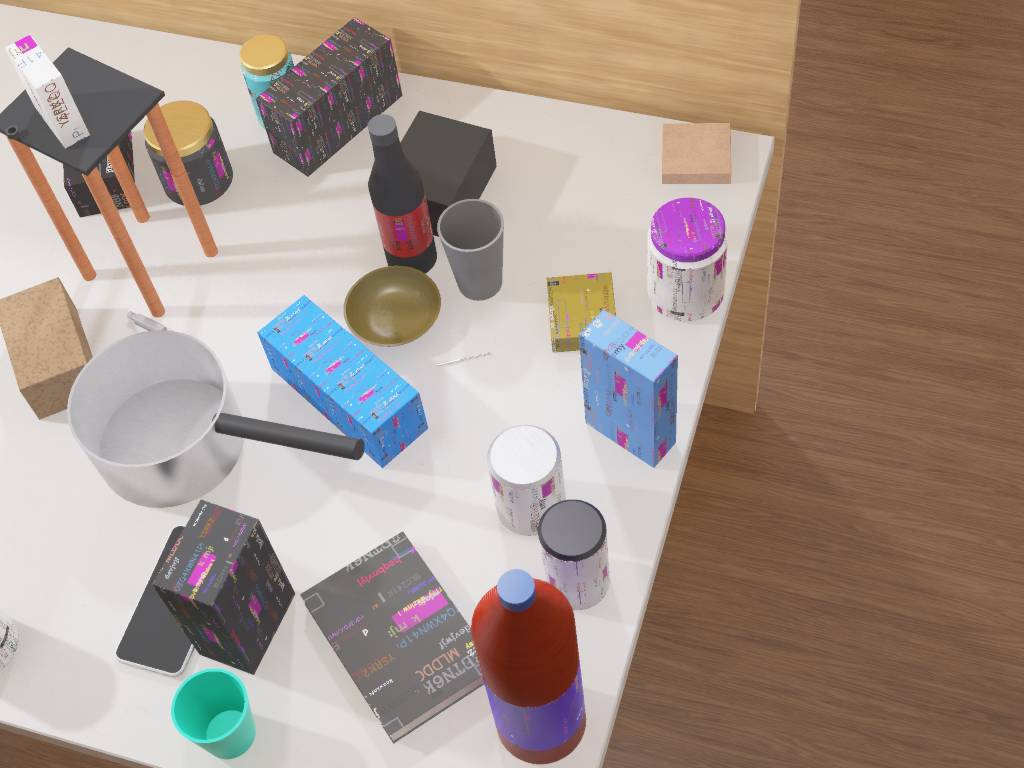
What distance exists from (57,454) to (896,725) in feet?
3.939

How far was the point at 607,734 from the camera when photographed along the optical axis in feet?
4.734

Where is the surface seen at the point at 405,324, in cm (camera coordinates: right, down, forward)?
(-12.2, -6.8, 171.3)

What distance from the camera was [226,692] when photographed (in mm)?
1453

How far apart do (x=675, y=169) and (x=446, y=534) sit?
1.750ft

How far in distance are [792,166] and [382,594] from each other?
142.9 centimetres

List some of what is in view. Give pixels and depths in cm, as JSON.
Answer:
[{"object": "box", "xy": [576, 306], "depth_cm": 167.8}]

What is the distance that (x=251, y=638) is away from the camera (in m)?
1.469

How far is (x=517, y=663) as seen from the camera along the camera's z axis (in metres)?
1.229

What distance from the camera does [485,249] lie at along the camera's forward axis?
1634mm

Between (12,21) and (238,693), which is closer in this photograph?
(238,693)

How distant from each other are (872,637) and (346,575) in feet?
3.153

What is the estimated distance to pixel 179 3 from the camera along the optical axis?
1963mm

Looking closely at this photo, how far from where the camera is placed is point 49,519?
1.619m

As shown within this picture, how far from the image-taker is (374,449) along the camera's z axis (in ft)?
5.214

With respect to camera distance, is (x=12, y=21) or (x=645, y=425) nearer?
(x=645, y=425)

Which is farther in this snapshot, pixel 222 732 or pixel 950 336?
pixel 950 336

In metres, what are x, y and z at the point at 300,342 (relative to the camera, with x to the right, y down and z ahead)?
(-0.229, -0.045, 1.624)
